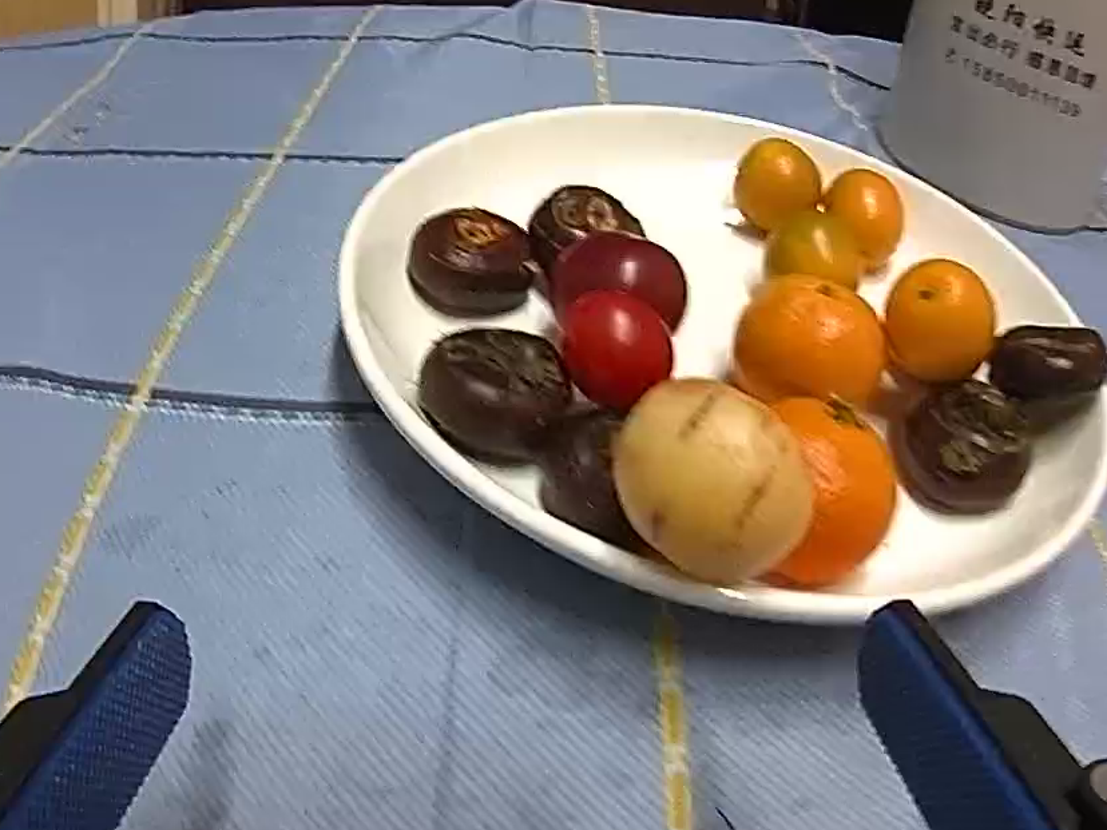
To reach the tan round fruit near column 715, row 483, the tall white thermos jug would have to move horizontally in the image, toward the left.
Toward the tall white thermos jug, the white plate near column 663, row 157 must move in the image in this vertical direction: up.
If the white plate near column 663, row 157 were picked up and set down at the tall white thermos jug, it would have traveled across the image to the right.
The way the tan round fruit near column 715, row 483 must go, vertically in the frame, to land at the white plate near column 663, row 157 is up.
